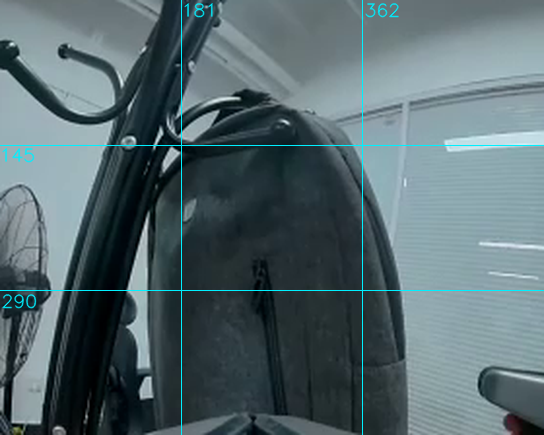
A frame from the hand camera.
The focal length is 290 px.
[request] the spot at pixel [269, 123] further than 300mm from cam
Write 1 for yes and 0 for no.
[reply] 0
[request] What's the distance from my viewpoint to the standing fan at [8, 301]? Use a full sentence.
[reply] Judging by eye, the standing fan at [8, 301] is 810mm from the camera.
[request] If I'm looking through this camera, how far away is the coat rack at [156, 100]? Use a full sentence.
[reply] The coat rack at [156, 100] appears at a camera distance of 235mm.
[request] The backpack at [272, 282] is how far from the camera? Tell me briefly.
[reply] The camera is separated from the backpack at [272, 282] by 209mm.
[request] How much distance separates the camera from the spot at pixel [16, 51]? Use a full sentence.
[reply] The spot at pixel [16, 51] has a depth from the camera of 161mm.
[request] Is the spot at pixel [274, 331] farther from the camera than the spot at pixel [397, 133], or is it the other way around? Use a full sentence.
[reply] As for the spot at pixel [274, 331] and the spot at pixel [397, 133], the farther away is the spot at pixel [397, 133].
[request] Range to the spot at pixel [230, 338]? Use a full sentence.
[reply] From the lens, the spot at pixel [230, 338] is about 215mm away.
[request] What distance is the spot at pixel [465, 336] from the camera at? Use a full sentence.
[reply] Judging by eye, the spot at pixel [465, 336] is 969mm from the camera.
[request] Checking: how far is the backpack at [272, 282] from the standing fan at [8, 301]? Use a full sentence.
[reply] Taking depth into account, the backpack at [272, 282] and the standing fan at [8, 301] are 1166mm apart.
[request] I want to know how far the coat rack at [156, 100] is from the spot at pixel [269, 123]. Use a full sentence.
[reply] A straight line from the coat rack at [156, 100] to the spot at pixel [269, 123] would be 96mm long.
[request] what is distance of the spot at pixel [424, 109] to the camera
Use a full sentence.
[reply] From where the picture was taken, the spot at pixel [424, 109] is about 1419mm away.
